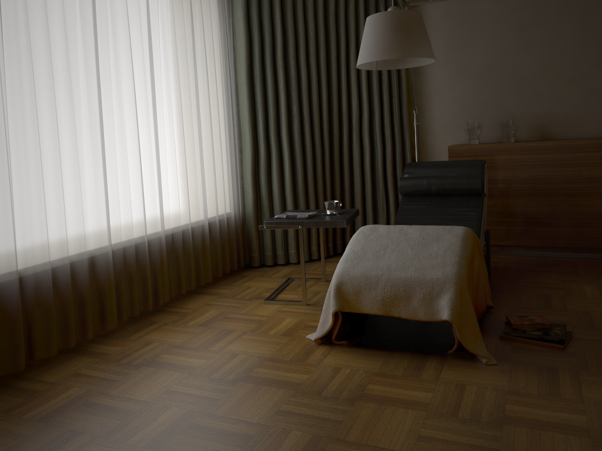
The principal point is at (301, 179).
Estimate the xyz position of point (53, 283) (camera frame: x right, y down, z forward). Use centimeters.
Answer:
(-121, 51, 254)

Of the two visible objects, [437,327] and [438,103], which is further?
[438,103]

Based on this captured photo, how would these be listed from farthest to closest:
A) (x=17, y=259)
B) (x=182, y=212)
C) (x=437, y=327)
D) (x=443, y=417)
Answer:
(x=182, y=212) > (x=437, y=327) > (x=17, y=259) > (x=443, y=417)

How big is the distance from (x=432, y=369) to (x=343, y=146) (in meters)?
2.51

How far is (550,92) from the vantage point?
14.1 ft

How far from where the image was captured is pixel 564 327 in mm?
2478

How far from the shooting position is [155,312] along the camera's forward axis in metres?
3.19

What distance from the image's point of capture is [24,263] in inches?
94.8

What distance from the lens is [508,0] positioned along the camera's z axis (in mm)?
4377

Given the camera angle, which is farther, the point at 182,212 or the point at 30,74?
the point at 182,212

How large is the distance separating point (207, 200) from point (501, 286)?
208cm

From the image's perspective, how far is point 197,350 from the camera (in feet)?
8.41

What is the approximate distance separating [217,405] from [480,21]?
383 cm

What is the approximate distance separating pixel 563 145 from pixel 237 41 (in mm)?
2607

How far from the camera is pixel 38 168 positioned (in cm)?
244

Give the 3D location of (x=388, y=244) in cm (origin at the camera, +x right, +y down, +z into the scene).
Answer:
(44, 33, 262)

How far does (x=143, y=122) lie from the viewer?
3.14 metres

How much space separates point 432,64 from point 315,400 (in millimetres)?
3463

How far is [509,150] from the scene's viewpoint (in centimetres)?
407

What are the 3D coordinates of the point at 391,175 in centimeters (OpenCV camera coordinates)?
(79, -3, 454)

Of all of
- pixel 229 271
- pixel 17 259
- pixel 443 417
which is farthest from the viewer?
pixel 229 271

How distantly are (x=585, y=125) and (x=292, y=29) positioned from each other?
2.50m

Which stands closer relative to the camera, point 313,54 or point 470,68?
point 313,54
